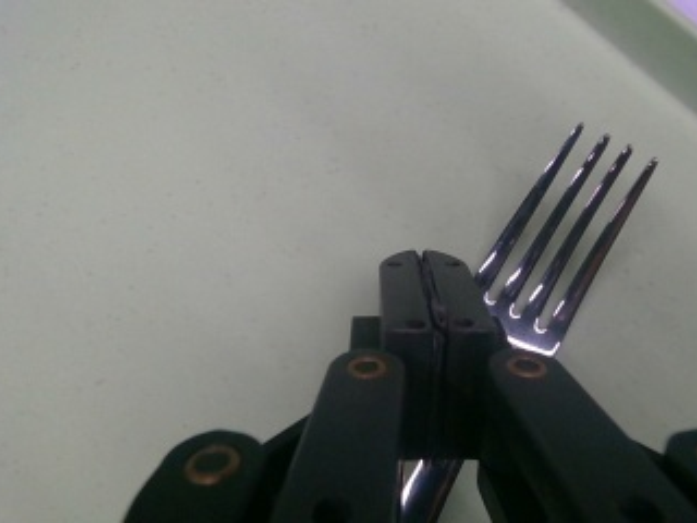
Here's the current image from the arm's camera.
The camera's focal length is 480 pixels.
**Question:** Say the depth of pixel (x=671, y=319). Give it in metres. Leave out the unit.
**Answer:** 0.107

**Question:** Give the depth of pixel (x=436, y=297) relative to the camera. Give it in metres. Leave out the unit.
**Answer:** 0.082

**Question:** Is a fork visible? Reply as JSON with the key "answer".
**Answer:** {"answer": "yes"}

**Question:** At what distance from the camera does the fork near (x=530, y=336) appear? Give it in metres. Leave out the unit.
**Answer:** 0.100

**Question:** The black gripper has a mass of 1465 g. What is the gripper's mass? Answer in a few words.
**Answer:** 1465 g

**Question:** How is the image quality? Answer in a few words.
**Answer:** Slightly dim and grainy

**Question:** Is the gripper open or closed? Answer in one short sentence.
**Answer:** The gripper is closed.

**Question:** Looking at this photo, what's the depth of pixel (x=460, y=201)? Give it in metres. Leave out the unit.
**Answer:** 0.119

